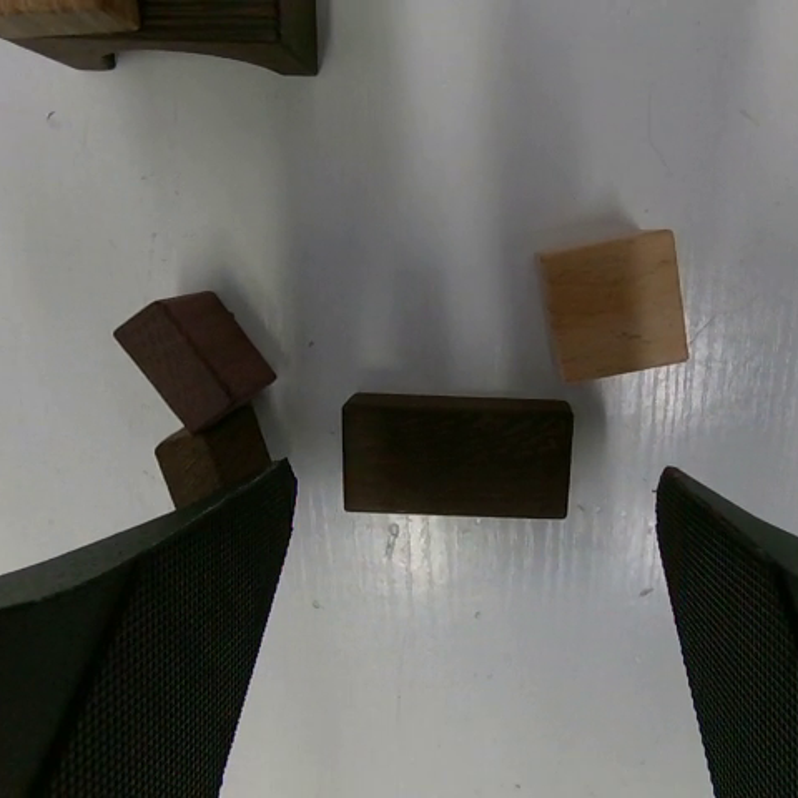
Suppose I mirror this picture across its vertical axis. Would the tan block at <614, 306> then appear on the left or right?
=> left
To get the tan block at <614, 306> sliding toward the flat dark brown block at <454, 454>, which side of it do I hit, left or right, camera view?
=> right
